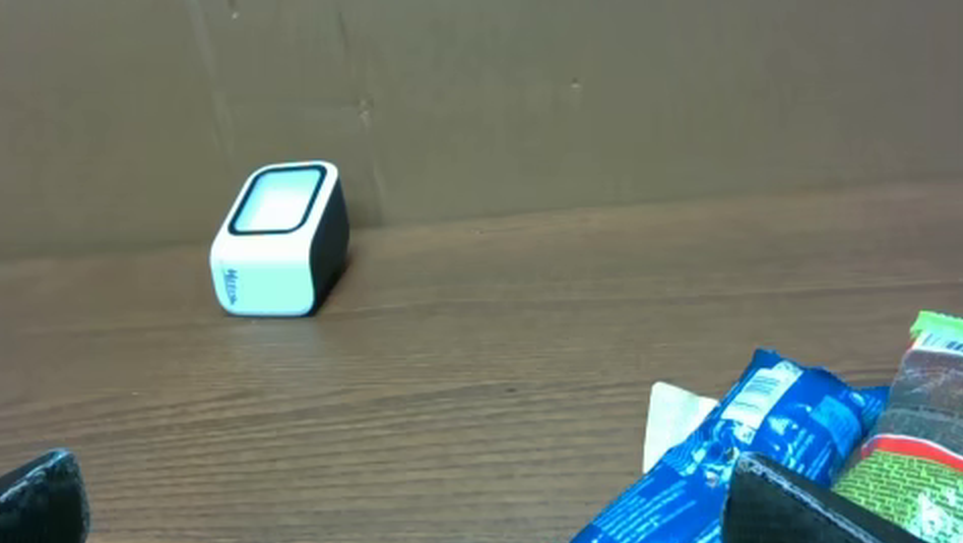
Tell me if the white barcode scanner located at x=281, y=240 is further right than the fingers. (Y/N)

N.

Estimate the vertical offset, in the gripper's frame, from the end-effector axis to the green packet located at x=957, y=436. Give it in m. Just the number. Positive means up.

-0.085

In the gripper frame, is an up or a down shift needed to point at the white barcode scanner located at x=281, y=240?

down

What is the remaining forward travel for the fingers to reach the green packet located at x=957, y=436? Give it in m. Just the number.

0.111

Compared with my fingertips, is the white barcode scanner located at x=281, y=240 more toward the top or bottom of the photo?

Top.

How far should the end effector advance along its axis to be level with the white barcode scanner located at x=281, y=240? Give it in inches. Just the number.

15.7

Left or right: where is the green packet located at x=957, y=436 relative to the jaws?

right

